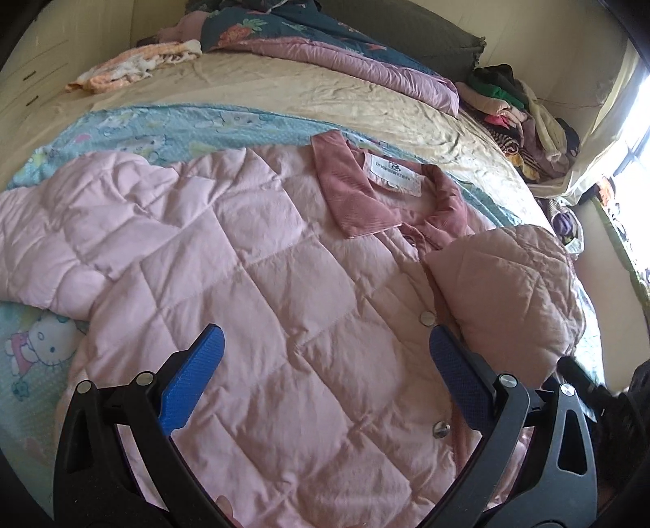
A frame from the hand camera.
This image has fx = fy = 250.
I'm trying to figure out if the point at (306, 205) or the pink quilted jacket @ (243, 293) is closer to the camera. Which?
the pink quilted jacket @ (243, 293)
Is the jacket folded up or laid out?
The jacket is laid out mostly flat, with the sleeve on the right bent inward.
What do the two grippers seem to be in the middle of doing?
They seem to be handling a garment spread out on a bed, perhaps to fold it.
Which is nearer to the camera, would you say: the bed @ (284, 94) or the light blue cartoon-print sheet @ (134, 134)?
the light blue cartoon-print sheet
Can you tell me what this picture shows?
Two black grippers with blue pads reach over a pink quilted jacket lying on a light blue cartoon-print sheet on a bed, with more fabric and a pile of clothes behind it.
